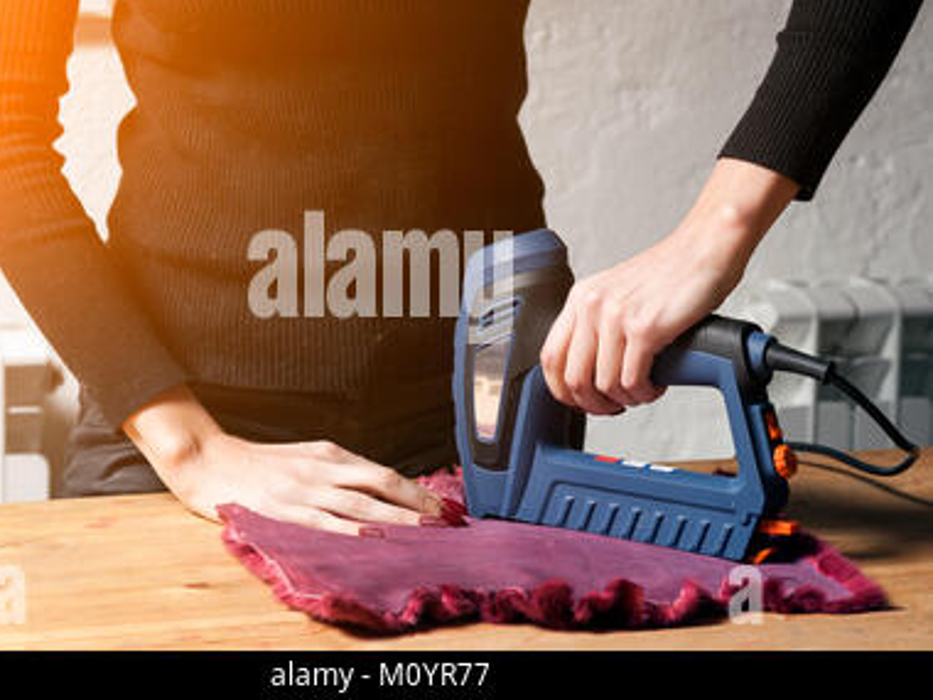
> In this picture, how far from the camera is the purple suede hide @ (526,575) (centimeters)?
Roughly 115 cm
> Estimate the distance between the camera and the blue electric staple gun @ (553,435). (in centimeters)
Roughly 127 cm
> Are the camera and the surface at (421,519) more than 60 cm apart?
Yes
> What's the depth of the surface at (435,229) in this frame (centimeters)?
Roughly 139 cm
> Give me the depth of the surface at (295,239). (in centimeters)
Roughly 137 cm
